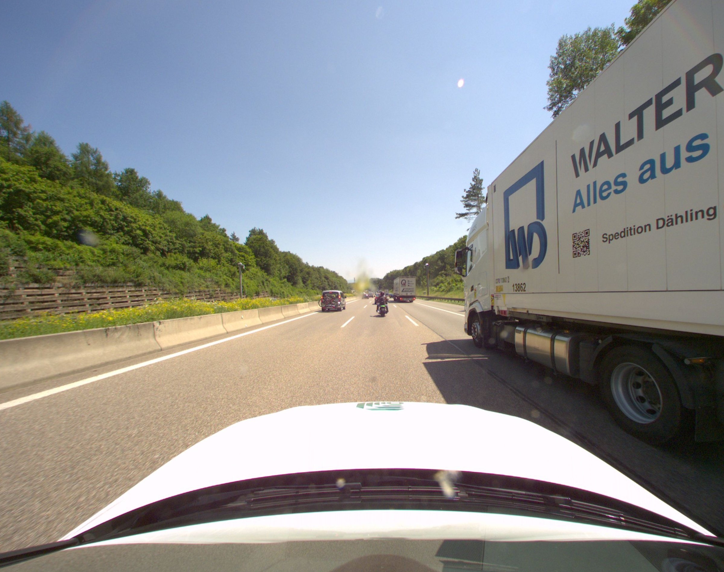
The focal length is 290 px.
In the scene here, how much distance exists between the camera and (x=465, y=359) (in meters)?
6.40

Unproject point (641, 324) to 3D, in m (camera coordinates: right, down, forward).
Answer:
(2.81, 0.39, 2.78)

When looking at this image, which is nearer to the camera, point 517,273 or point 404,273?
point 517,273

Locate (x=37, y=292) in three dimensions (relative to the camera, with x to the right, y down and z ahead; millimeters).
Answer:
(-27696, 566, 26340)

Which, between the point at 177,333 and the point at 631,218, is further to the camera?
the point at 177,333

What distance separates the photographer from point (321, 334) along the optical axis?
11.1 m

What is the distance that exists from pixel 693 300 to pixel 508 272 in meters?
3.44

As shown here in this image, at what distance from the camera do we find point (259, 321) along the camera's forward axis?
1517 cm

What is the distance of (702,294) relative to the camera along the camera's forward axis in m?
2.18

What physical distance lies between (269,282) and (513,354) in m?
80.3

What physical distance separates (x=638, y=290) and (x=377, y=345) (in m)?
6.41

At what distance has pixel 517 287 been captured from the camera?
5288 millimetres

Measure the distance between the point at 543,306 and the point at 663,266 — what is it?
78.6 inches

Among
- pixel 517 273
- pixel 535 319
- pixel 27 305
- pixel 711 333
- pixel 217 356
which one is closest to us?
pixel 711 333

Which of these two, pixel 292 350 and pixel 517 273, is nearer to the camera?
pixel 517 273

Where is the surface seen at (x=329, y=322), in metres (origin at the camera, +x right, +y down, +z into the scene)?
(-1.74, 1.97, 15.88)

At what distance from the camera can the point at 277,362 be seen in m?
6.64

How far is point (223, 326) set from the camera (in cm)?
1197

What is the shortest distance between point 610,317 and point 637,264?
70 cm

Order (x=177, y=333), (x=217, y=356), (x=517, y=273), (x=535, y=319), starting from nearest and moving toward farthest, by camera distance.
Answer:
(x=535, y=319)
(x=517, y=273)
(x=217, y=356)
(x=177, y=333)

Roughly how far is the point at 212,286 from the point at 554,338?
5654 centimetres

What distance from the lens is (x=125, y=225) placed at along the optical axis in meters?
42.1

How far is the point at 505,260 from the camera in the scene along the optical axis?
580 cm
